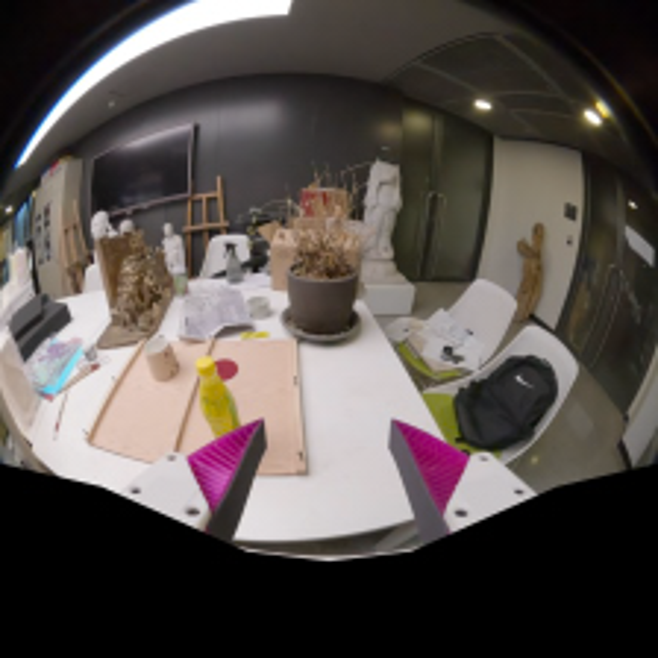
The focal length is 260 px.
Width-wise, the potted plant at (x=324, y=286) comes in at 20.1 centimeters.
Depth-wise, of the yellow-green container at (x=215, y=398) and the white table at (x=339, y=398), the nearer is the yellow-green container.
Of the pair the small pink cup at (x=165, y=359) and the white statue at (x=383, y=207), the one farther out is the white statue.
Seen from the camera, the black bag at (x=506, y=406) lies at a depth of 76.8 centimeters.
